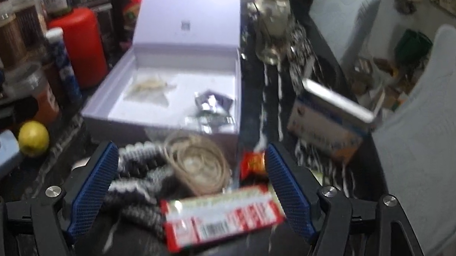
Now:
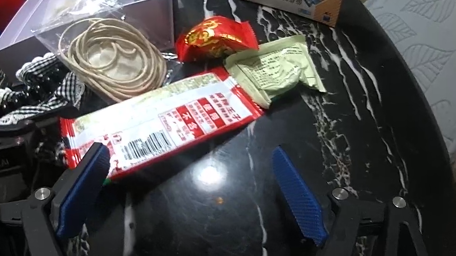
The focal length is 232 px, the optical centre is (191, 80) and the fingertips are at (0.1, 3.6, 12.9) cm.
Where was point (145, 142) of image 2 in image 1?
[215, 226]
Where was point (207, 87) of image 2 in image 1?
[255, 198]
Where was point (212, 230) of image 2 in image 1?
out of view
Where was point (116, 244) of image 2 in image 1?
out of view
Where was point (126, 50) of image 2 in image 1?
[209, 162]
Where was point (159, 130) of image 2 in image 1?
[224, 220]
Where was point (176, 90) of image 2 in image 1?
[236, 198]
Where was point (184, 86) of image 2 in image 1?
[241, 196]
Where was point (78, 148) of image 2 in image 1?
[172, 222]
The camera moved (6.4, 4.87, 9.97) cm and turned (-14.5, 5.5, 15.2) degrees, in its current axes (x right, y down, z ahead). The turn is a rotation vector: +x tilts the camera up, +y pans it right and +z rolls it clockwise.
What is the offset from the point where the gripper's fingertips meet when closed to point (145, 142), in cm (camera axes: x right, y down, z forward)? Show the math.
Same point in image 1: (215, 226)
Lens distortion: too large to triangulate
Estimated depth ≈ 13.8 cm
Right of the camera ≈ -2.9 cm
Down from the camera ≈ 3.9 cm
Offset = (right, down, depth) − fingertips = (-2.9, 3.9, 13.8) − (0.1, 3.6, 12.9) = (-3.0, 0.3, 0.9) cm
Is that point where the fingertips would close? maybe
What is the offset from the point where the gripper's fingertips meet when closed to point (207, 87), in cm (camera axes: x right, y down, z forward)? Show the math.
Same point in image 1: (255, 198)
Lens distortion: too large to triangulate
Estimated depth ≈ 17.6 cm
Right of the camera = (x − centre x) × depth ÷ focal length = (207 − 191) × 17.6 ÷ 232 = 1.2 cm
Down from the camera = (y − centre y) × depth ÷ focal length = (87 − 80) × 17.6 ÷ 232 = 0.5 cm
Offset = (right, down, depth) − fingertips = (1.2, 0.5, 17.6) − (0.1, 3.6, 12.9) = (1.1, -3.1, 4.7) cm
Is that point where the fingertips would close? no
